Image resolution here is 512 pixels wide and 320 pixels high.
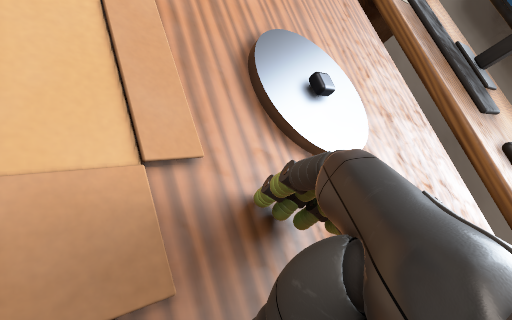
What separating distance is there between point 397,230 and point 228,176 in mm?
150

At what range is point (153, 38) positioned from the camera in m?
0.230

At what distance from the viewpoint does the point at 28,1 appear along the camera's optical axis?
0.618ft

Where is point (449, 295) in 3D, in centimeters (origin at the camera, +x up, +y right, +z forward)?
(-2.9, 4.1, 6.5)

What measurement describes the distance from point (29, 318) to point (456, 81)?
1015 mm

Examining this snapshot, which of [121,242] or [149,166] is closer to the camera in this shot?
[121,242]

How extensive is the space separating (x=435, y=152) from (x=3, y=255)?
1.689 feet

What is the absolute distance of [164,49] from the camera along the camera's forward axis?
231 millimetres

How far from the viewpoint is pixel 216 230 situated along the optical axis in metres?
0.197

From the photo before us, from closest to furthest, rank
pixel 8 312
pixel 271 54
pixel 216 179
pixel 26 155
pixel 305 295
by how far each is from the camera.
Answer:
pixel 305 295 → pixel 8 312 → pixel 26 155 → pixel 216 179 → pixel 271 54

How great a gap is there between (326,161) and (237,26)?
0.761 ft

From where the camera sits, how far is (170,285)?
6.22 inches

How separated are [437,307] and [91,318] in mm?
135

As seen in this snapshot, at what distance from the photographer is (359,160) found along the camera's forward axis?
12.4 centimetres

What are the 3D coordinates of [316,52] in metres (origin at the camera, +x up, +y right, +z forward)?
(0.128, 0.072, 0.366)

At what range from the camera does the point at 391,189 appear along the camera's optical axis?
10.1 centimetres

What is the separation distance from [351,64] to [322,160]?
33.8 centimetres

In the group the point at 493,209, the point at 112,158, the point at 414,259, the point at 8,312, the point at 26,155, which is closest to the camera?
the point at 414,259

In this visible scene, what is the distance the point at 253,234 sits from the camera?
0.694 feet

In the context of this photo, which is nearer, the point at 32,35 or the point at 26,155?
the point at 26,155

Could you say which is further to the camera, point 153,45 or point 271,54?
point 271,54

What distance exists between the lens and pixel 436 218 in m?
0.085

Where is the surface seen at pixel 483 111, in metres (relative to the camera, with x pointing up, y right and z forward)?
(0.132, 0.618, 0.834)
